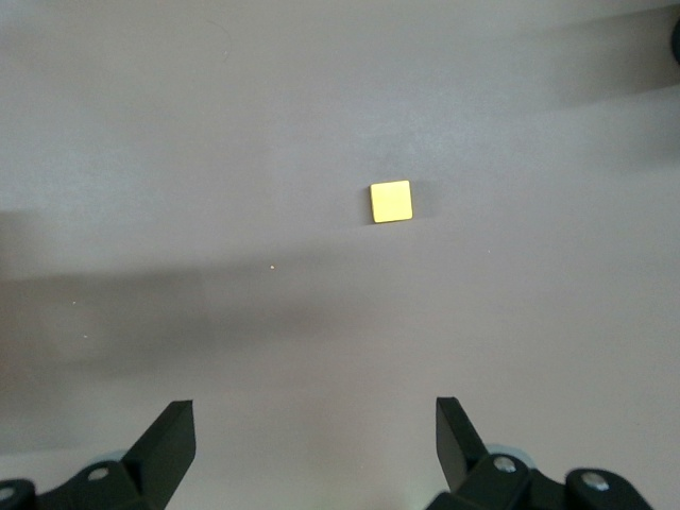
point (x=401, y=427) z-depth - 63.5 cm
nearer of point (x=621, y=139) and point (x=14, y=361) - point (x=621, y=139)
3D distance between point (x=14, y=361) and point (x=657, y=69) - 102.1 cm
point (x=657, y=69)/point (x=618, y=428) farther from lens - point (x=618, y=428)
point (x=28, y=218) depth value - 60.2 cm
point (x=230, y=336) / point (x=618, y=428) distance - 60.7 cm
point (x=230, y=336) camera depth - 62.1 cm
